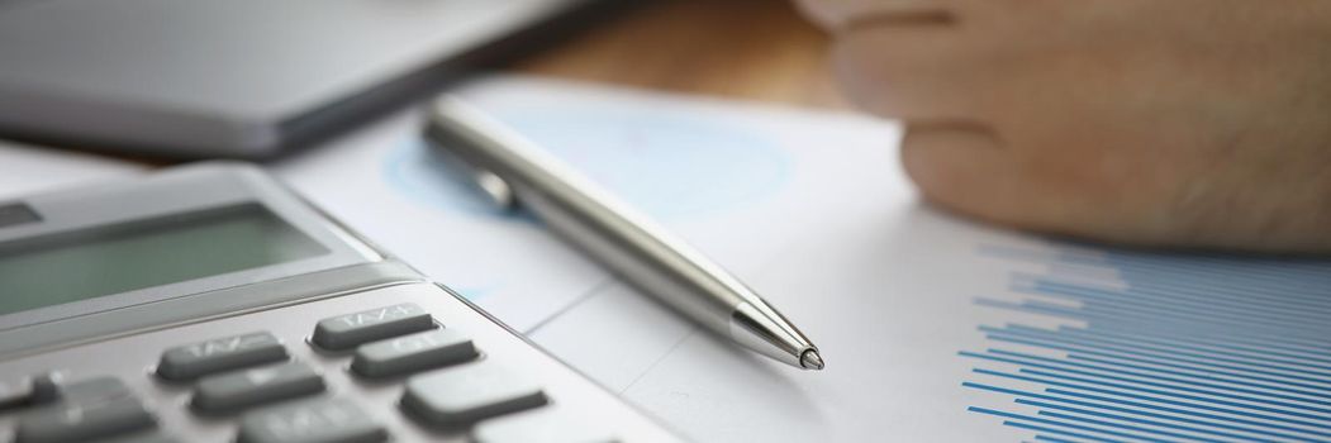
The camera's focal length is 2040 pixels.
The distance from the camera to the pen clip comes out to forty-seven centimetres.
